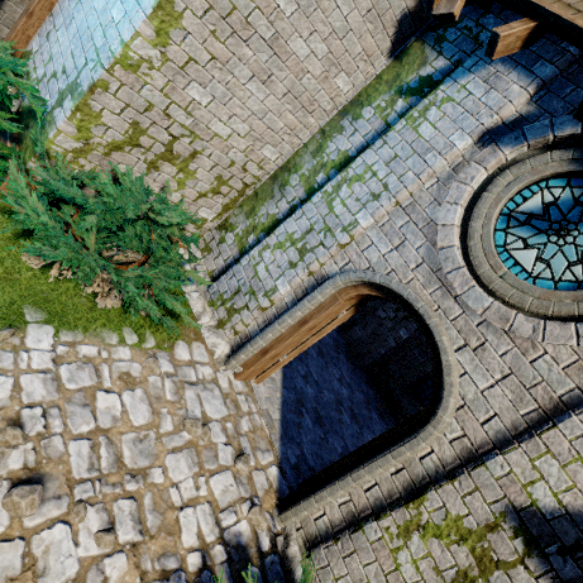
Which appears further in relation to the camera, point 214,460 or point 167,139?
point 167,139

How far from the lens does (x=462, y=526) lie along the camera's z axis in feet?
13.4

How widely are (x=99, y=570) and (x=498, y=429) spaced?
3.81 m

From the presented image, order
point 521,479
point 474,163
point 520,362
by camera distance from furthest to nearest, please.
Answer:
point 474,163
point 520,362
point 521,479

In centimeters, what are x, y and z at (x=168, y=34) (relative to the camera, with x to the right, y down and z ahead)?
(-139, -291, 431)

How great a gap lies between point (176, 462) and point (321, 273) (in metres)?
2.90

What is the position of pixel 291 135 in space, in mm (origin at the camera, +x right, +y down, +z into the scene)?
(-2, -2490, 6243)

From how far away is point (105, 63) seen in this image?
4.35 meters

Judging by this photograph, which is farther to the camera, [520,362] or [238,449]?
[238,449]

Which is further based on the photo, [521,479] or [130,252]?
[130,252]

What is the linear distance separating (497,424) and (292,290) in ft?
9.64

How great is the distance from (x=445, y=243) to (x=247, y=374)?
3.39m

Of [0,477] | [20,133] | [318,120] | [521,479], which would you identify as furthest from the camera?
[318,120]

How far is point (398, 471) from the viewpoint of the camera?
15.1 ft

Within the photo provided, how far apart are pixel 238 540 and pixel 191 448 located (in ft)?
3.51

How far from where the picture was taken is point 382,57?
18.9 ft

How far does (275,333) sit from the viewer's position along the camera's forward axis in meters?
5.75

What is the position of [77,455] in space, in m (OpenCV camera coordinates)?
(-2.03, 1.54, 3.93)

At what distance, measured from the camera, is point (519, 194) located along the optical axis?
4.69m

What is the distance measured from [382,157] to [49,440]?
16.2 feet

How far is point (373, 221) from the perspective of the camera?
17.3 ft

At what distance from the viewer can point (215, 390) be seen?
18.7 ft

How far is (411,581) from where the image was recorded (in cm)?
425
